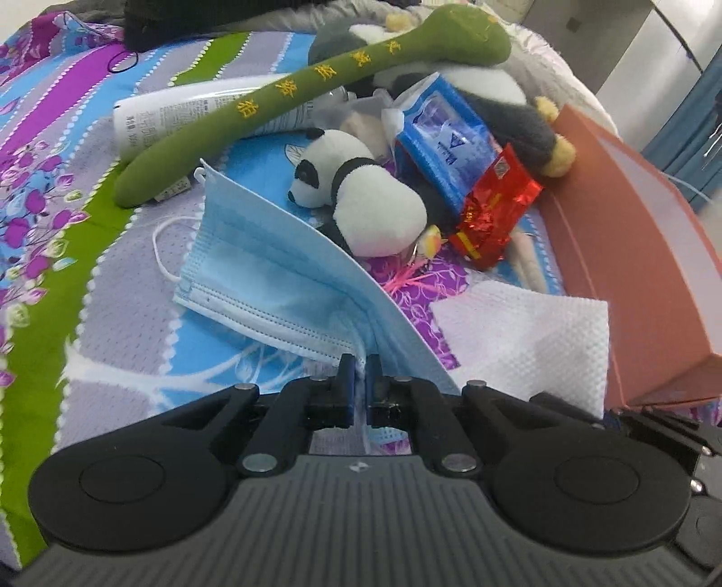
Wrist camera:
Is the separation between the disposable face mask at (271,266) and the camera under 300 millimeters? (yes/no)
yes
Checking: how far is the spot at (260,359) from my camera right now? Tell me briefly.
The z-distance from the camera to the spot at (260,359) is 176 millimeters.
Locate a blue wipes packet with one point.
(445,140)
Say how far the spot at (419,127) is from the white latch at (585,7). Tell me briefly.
No white latch in view, so I can't say.
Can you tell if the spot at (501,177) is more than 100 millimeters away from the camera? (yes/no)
yes
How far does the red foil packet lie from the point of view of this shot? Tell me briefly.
In this image, the depth of the red foil packet is roughly 256 millimeters.
